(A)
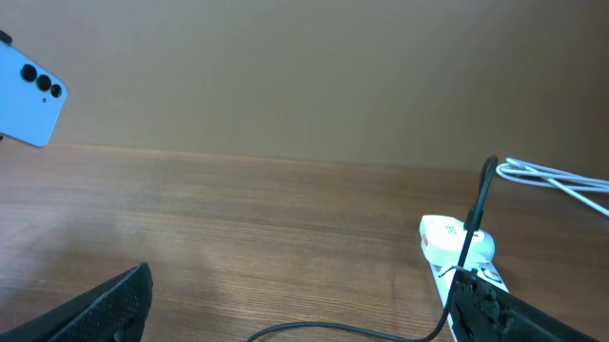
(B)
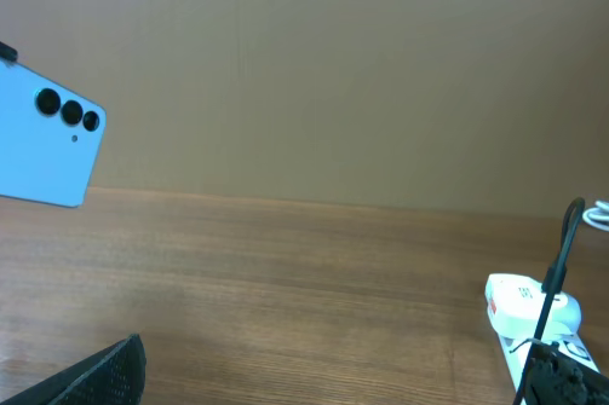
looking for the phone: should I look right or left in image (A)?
left
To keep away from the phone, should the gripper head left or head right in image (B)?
right
